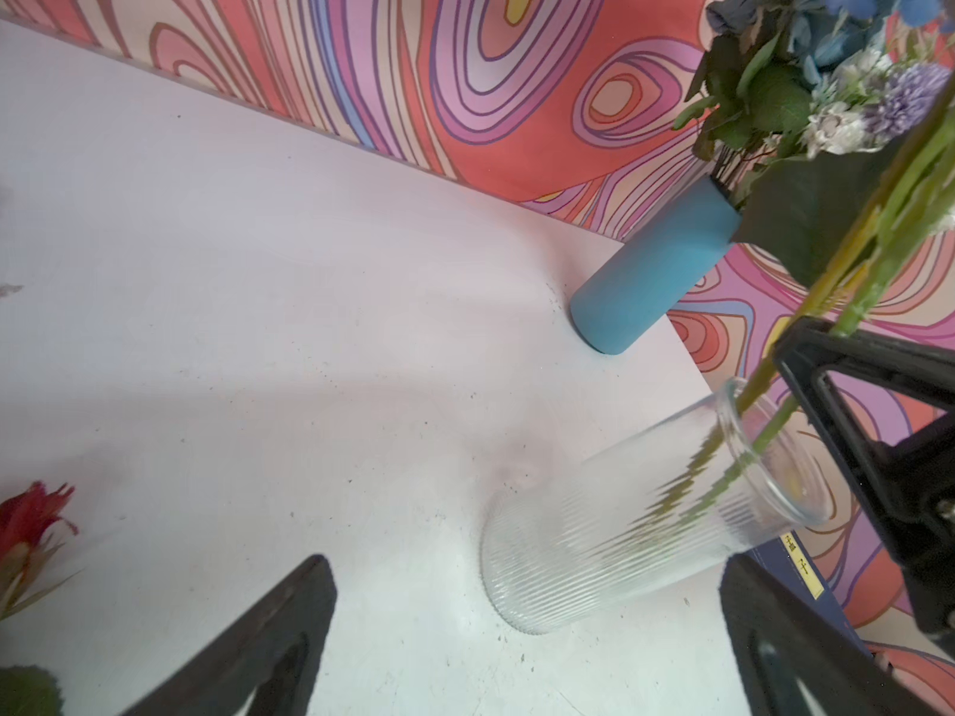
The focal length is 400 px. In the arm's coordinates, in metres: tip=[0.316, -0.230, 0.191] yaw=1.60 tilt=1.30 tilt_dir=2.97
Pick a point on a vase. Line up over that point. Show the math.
Vase: at (680, 242)
Spot straight below the gripper: (310, 684)
Offset right in the picture ≈ 0.205 m
Offset up in the picture ≈ 0.341 m
Picture right, in the arm's axes = (cos(yaw), sin(yaw)) = (cos(1.60), sin(1.60)) = (-0.029, 1.000)
Picture up, in the arm's axes = (-sin(yaw), cos(yaw)) = (-1.000, -0.029)
Move = offset right × picture right + offset up × picture up = 0.205 × (-0.029, 1.000) + 0.341 × (-1.000, -0.029) = (-0.347, 0.195) m
Goal = tip + move = (0.316, -0.230) + (-0.347, 0.195) = (-0.031, -0.035) m
Distance to move = √((-0.347)² + 0.195²) = 0.398 m
Lined up before the move (within 0.02 m)? 0.398 ≥ 0.02, so no
